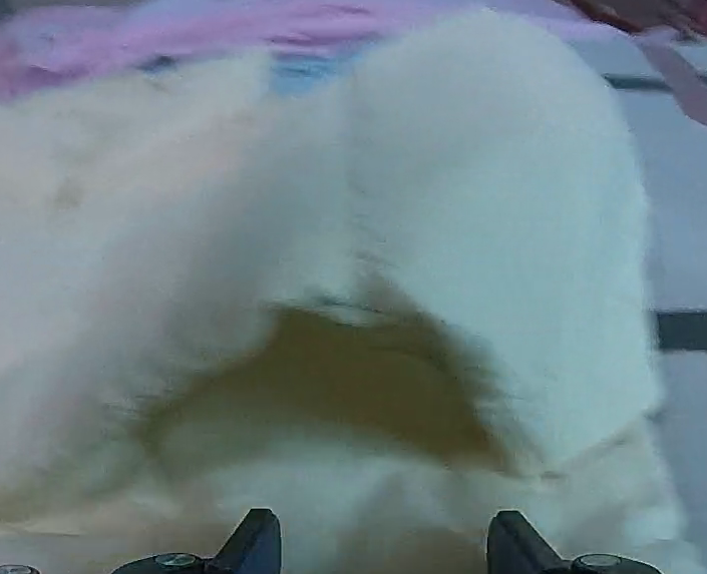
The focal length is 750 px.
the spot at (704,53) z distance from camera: 46 centimeters
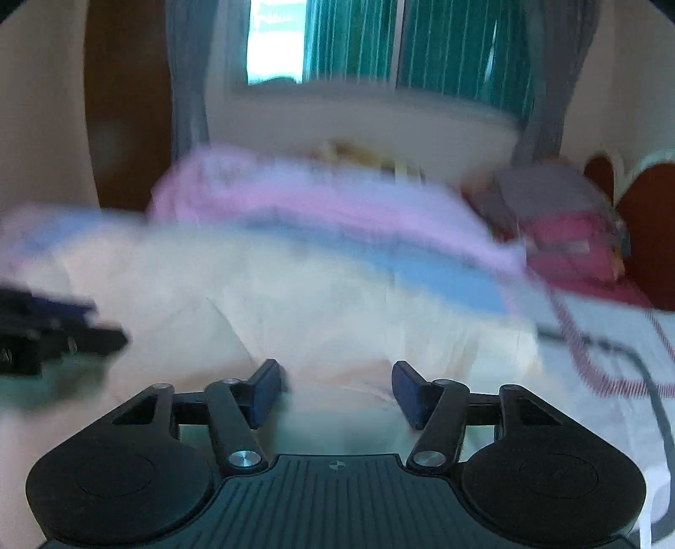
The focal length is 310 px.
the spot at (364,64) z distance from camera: 128 centimeters
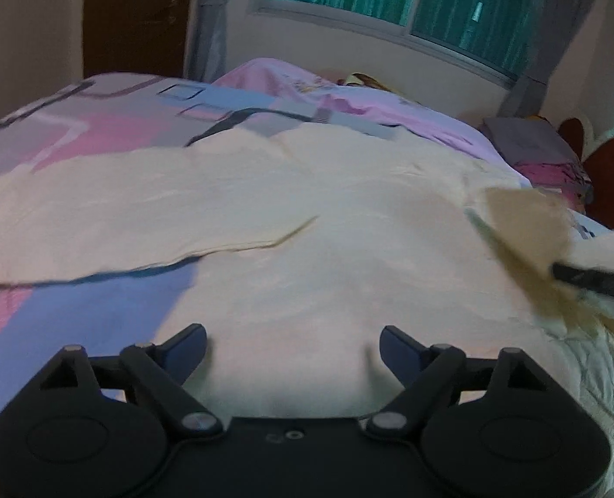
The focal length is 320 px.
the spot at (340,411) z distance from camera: 15 centimeters
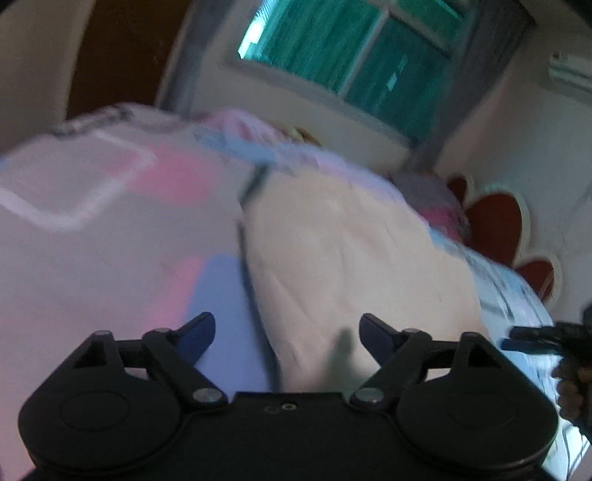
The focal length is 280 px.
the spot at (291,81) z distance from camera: 159 centimeters
